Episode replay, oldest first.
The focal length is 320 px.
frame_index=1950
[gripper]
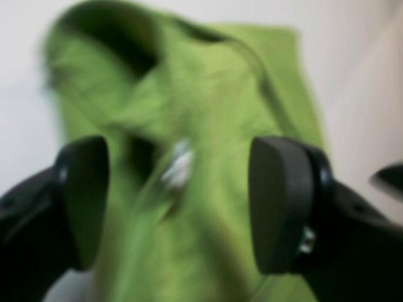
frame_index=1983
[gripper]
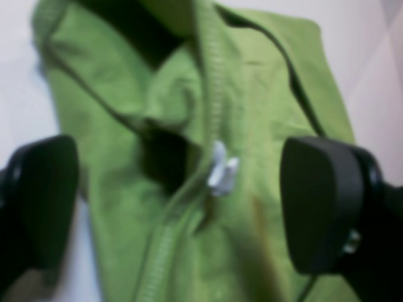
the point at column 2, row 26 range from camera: 12 centimeters.
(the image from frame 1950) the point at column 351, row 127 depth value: 30 centimeters.
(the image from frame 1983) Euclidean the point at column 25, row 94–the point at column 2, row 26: 3 centimeters.
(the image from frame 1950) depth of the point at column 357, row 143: 30 centimeters.
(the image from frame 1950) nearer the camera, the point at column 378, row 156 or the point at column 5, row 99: The point at column 5, row 99.
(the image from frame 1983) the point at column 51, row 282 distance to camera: 11 centimeters.
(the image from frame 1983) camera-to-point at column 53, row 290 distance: 11 centimeters.
